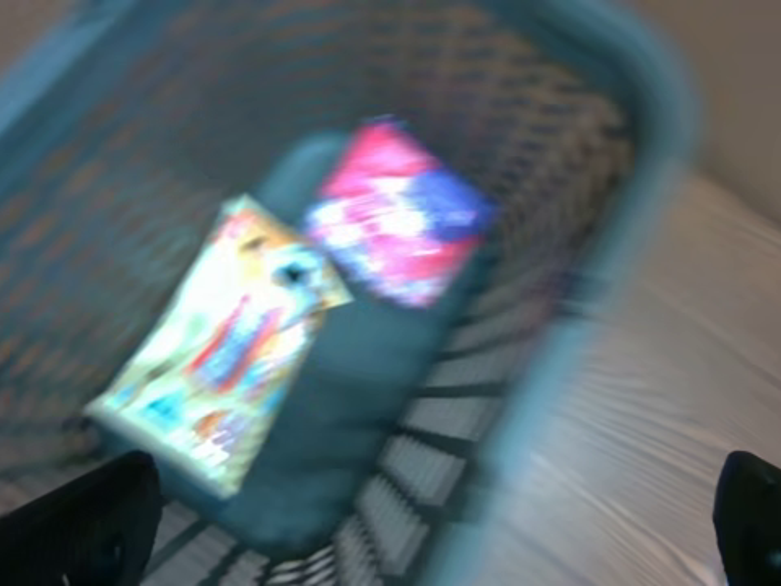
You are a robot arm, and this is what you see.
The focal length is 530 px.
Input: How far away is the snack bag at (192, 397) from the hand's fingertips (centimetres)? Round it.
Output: About 39 cm
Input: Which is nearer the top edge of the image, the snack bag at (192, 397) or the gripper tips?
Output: The snack bag at (192, 397)
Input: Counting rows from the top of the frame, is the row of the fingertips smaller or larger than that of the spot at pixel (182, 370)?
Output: Larger
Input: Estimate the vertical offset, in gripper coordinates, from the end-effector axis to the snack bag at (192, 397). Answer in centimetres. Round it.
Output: Down 19 cm
